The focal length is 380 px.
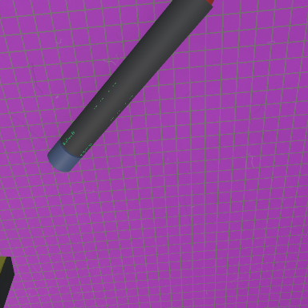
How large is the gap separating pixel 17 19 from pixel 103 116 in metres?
0.062

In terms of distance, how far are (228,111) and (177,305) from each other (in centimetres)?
16.6

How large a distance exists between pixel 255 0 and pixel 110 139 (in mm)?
104

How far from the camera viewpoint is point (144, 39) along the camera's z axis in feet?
0.593

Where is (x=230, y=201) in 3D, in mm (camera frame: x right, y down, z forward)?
(49, 30, 248)

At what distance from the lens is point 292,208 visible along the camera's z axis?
0.255 m

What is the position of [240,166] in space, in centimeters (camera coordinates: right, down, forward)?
(5.3, 0.8, 23.5)

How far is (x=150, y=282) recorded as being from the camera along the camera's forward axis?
11.16 inches

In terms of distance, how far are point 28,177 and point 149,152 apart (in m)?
0.076

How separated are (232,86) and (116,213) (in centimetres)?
10.7

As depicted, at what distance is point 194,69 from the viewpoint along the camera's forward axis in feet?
0.662

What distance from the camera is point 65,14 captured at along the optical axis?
7.22 inches

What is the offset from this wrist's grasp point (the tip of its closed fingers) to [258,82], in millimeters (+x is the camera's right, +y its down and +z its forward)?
(50, -65, 111)

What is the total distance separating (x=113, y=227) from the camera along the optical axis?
254 mm

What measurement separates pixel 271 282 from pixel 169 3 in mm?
215

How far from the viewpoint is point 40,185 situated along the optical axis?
0.766ft

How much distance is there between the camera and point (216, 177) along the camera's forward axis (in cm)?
23.8

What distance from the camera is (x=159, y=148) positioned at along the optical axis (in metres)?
0.225

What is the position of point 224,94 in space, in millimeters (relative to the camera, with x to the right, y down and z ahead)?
(38, -32, 210)
